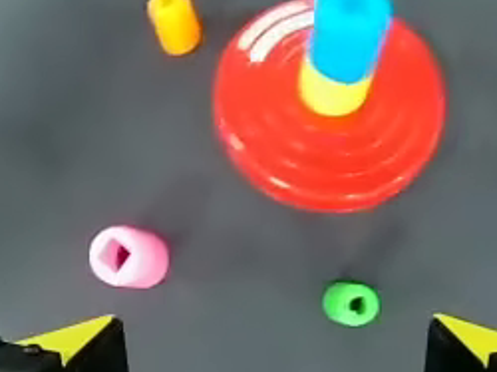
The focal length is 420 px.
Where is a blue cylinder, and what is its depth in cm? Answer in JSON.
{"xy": [350, 4], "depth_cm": 19.9}
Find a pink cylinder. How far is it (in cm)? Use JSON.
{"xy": [136, 269], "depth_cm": 23.0}
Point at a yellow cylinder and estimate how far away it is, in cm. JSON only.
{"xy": [169, 8], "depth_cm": 27.7}
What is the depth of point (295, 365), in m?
0.269
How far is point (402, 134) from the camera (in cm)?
28.7
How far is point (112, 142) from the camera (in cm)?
30.7
